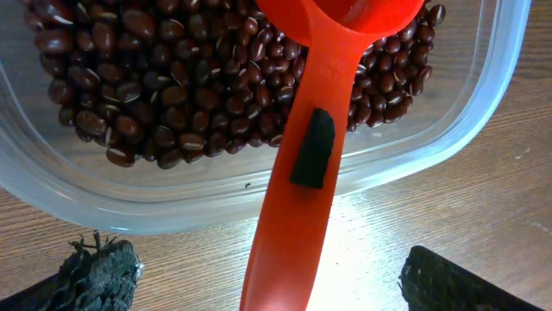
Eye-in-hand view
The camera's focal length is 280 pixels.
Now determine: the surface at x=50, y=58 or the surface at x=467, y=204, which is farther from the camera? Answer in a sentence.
It's the surface at x=467, y=204.
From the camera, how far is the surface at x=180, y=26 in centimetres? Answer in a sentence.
I'd say 8.0 cm.
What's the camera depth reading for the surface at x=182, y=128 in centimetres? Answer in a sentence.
It's about 8.7 cm away.
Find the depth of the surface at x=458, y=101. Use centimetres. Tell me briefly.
Depth: 10.4 cm.
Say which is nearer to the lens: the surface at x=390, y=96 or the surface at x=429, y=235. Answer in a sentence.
The surface at x=390, y=96 is in front.
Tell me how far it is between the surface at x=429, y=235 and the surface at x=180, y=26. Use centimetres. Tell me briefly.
About 23.5 cm.
